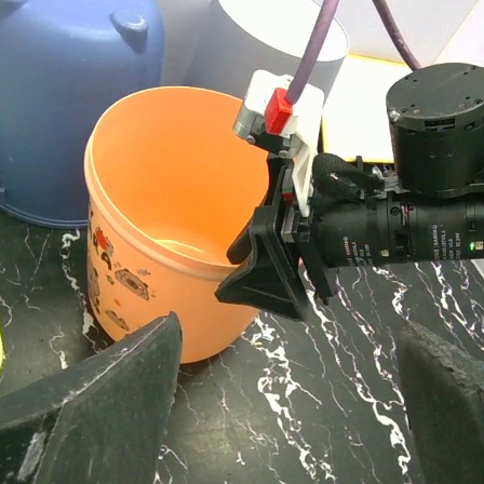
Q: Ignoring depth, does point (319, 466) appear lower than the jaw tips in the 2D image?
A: Yes.
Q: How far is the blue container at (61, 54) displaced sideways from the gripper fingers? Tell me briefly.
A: Probably 0.227 m to the left.
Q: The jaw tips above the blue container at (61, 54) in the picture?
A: No.
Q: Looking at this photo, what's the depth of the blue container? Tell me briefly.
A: 0.452 m or so.
